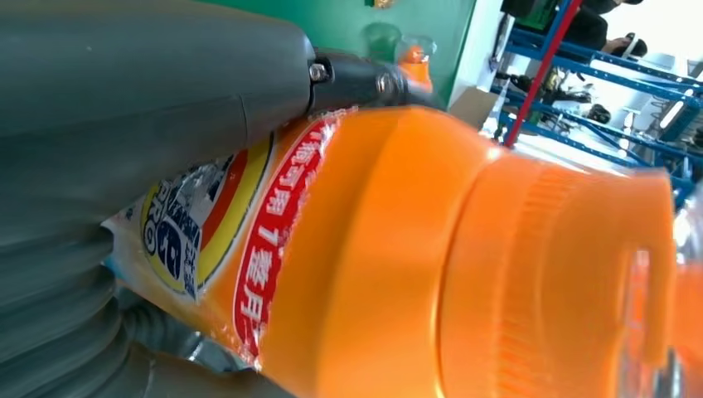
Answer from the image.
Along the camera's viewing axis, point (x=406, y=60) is 55.4 centimetres out.
